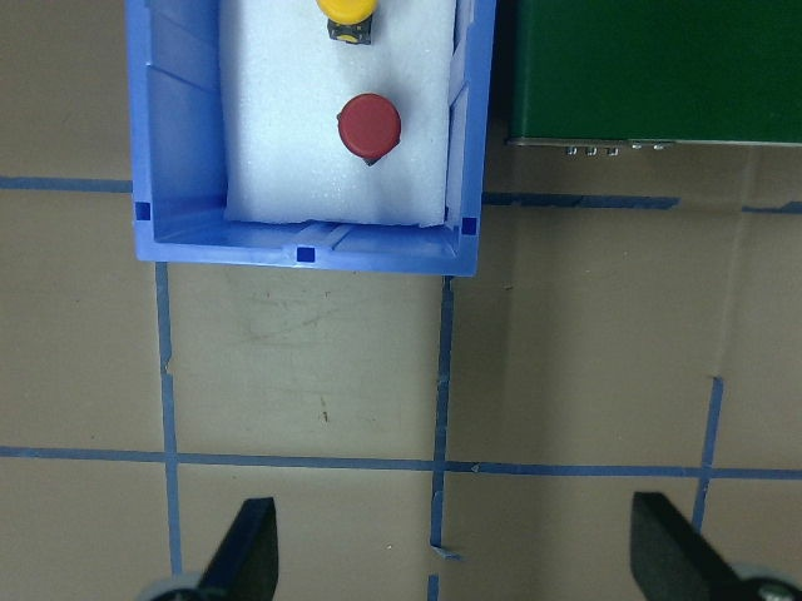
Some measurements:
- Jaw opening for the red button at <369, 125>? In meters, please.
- 0.038 m
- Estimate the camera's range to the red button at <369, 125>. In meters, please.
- 0.352 m
